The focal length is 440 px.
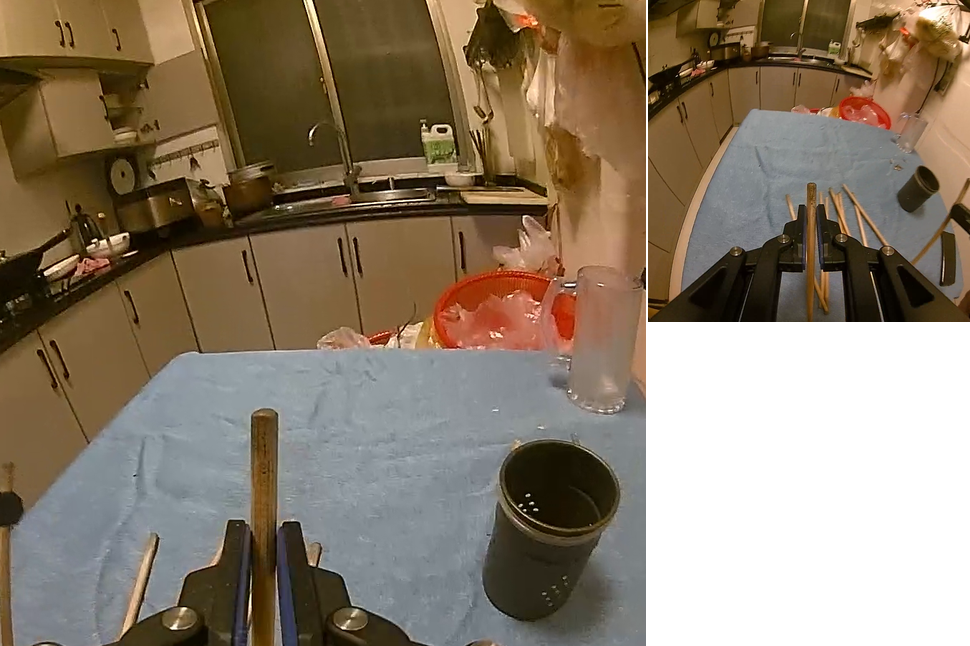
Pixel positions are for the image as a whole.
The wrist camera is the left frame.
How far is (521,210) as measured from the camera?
131.0 centimetres

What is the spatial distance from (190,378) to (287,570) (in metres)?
0.578

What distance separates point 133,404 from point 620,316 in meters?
0.628

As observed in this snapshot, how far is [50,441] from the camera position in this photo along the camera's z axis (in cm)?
105.4

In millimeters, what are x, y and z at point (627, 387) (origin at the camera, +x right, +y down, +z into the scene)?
(366, 52, 429)

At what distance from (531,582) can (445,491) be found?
0.147 metres

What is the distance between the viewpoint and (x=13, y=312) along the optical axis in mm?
1107

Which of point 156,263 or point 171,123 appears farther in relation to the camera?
point 171,123

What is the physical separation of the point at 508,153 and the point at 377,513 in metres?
1.798

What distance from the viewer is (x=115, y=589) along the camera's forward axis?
11.24 inches

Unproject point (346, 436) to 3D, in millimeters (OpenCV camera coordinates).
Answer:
(27, 119, 458)

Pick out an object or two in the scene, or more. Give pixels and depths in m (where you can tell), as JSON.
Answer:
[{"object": "clear glass mug", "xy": [602, 342]}, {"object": "red basket", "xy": [494, 313], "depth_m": 0.710}, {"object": "dark perforated holder cup", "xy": [547, 528], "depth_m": 0.200}]

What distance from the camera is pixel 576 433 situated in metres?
0.405

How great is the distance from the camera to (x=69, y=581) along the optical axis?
0.956ft

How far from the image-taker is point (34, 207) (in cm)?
160.3

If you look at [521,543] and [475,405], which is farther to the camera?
[475,405]

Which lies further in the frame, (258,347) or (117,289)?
(258,347)

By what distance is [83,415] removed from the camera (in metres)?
1.201
